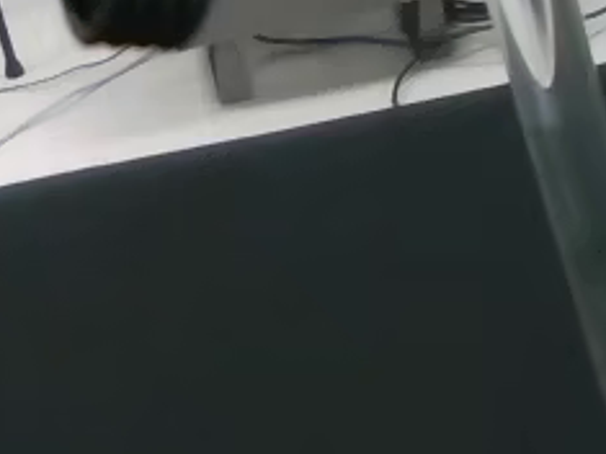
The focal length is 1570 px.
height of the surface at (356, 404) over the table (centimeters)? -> 0.0 cm
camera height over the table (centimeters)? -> 40.3 cm
